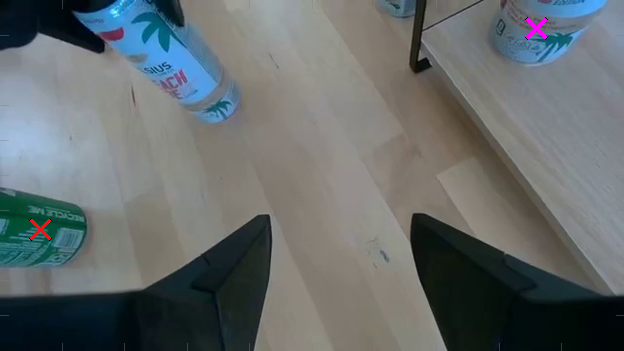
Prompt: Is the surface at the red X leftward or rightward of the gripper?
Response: Left

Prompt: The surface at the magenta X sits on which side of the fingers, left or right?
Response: Right

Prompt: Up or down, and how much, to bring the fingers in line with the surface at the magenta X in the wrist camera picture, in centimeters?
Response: Up 7 centimetres

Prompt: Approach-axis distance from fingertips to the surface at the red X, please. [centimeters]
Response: 14 centimetres

